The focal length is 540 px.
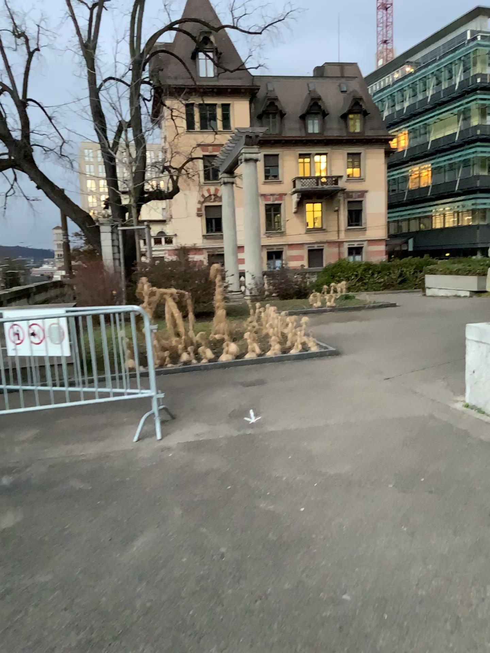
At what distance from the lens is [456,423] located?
435 centimetres

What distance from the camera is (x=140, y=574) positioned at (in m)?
2.60

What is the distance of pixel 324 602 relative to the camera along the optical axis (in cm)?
228

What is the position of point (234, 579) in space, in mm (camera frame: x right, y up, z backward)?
(-42, -1198, -2500)

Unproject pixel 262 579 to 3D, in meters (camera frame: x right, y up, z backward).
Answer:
(0.09, -1.19, -2.48)

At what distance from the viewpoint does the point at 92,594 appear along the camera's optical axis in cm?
247

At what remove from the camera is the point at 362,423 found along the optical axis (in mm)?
4516

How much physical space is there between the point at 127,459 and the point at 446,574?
2.48 m

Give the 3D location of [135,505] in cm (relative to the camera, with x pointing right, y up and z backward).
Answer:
(-67, -115, -335)

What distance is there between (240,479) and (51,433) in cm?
212

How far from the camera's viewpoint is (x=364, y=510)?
3.03 m

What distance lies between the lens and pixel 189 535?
2924 mm

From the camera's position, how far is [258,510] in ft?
10.3

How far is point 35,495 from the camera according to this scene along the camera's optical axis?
3627 millimetres

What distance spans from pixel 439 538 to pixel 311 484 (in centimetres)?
91
